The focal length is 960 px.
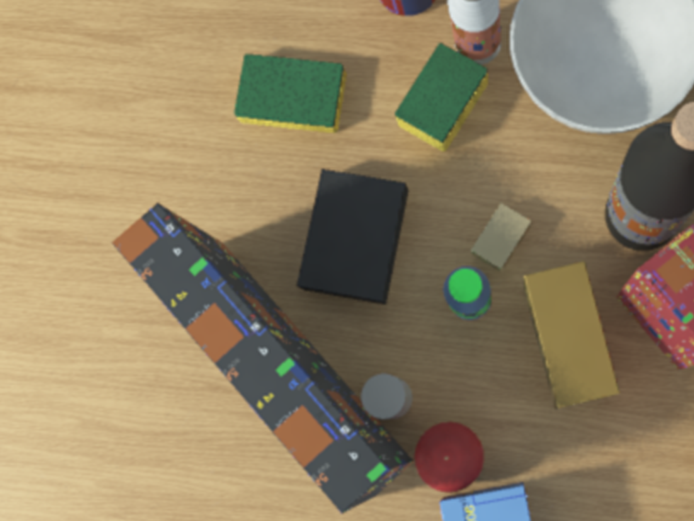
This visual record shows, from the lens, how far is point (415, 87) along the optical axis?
0.963m

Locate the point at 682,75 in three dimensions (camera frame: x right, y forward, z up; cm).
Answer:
(33.1, 91.3, 18.3)

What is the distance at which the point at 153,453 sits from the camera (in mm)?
987

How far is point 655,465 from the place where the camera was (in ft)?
2.945

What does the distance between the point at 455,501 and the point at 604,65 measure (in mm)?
466

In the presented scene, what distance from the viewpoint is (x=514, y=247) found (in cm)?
93.4

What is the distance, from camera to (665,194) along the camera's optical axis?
739 mm

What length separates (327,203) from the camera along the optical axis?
0.964 meters

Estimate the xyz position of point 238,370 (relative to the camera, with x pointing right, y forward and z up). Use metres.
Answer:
(-0.087, 0.799, -0.090)

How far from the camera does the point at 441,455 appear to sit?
876 millimetres

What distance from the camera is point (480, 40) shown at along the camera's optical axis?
0.933 metres
